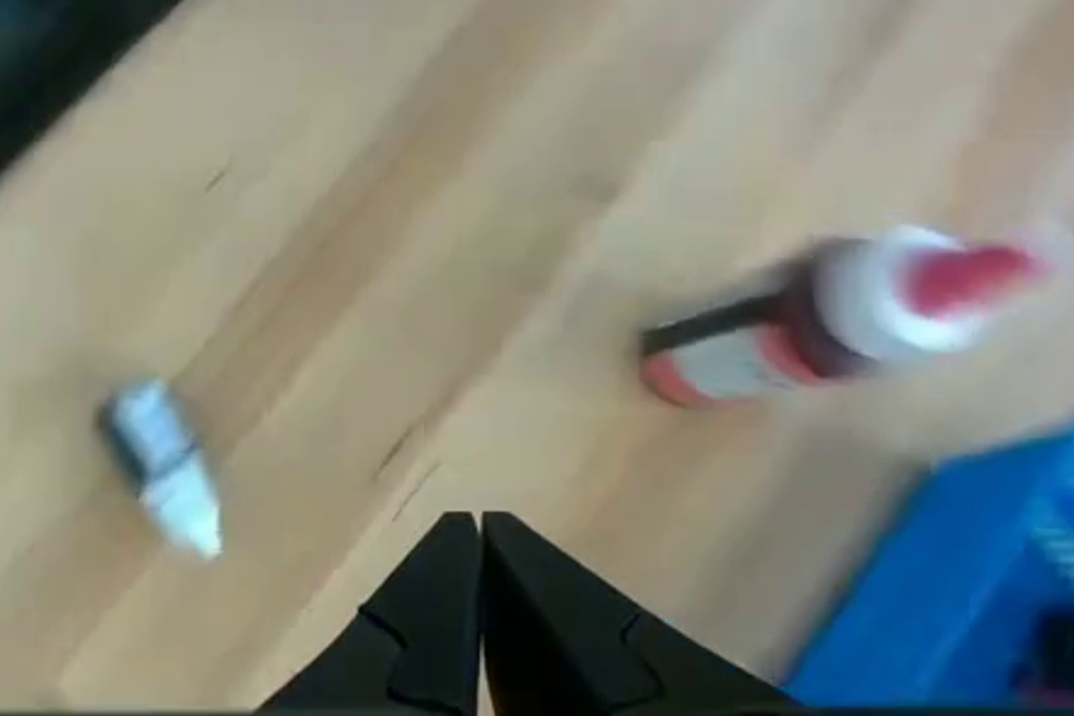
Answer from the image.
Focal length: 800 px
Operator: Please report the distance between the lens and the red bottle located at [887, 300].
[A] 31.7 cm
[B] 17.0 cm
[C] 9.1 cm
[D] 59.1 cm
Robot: B
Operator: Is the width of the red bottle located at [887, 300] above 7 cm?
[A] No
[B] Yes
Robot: A
